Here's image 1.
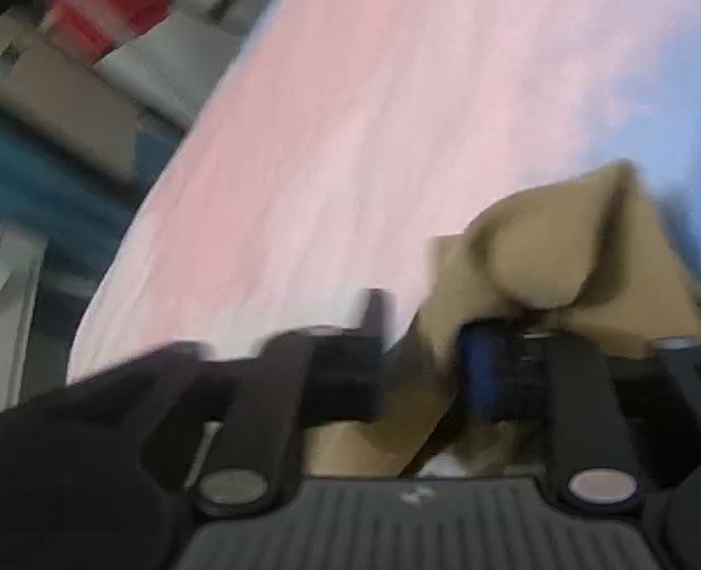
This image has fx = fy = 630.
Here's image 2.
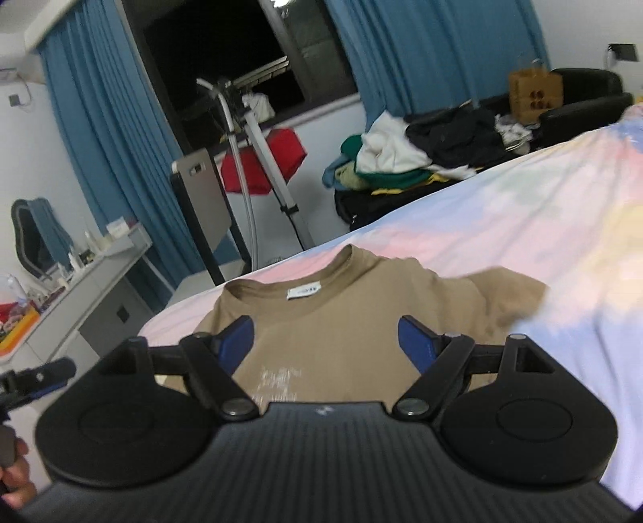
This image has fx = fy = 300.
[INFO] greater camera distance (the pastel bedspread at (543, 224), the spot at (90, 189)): The spot at (90, 189).
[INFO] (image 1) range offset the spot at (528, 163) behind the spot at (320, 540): 0.164 m.
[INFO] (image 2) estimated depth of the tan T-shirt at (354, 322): 0.372 m.
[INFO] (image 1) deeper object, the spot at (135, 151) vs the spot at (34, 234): The spot at (34, 234).
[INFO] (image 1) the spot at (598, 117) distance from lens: 0.200 m.
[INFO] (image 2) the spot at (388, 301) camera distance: 0.370 m.
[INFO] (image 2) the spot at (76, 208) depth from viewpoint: 1.501 m.
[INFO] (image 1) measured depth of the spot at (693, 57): 0.171 m.
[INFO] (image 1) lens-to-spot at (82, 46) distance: 1.174 m.
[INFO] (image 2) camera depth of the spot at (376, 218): 1.140 m.
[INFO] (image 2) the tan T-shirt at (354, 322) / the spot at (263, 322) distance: 0.160 m.
